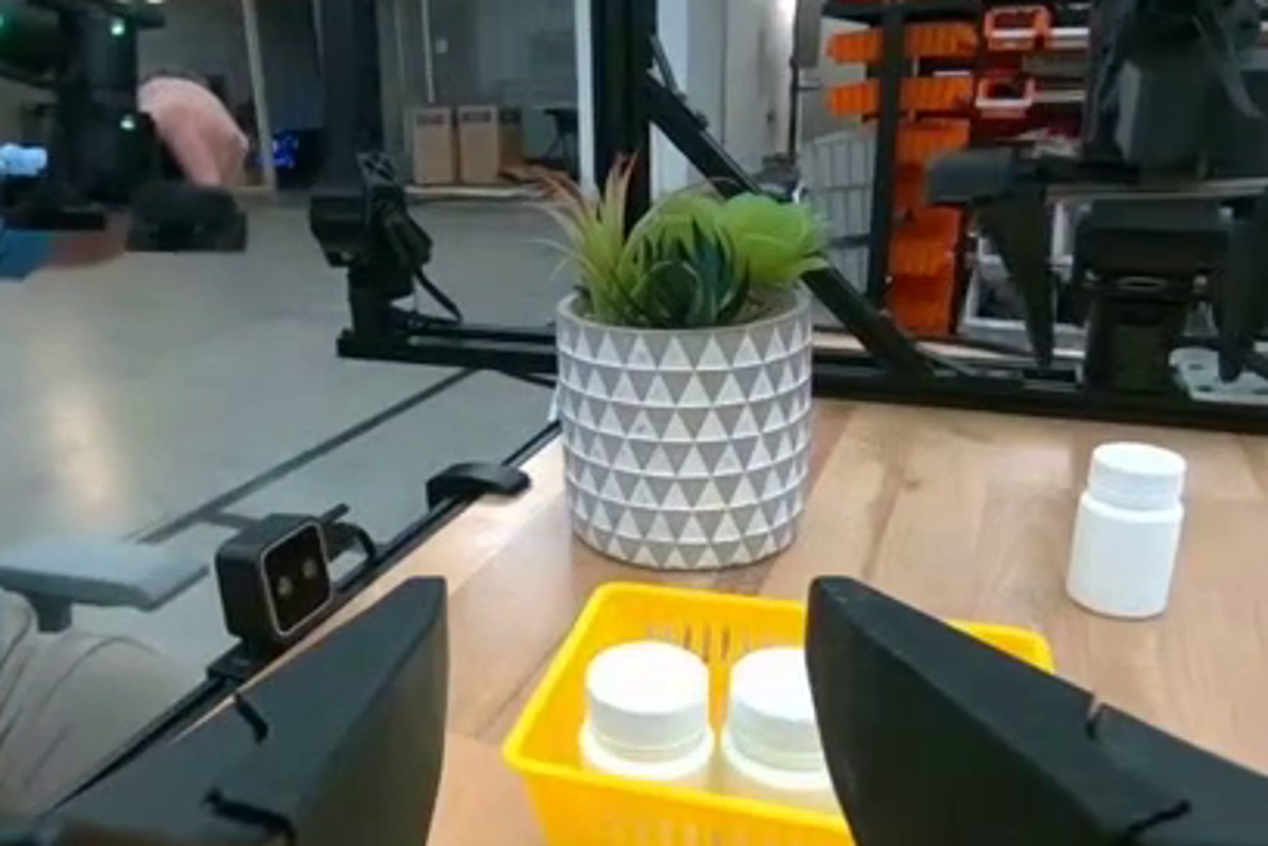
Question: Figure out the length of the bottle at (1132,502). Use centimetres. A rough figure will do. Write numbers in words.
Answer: seven centimetres

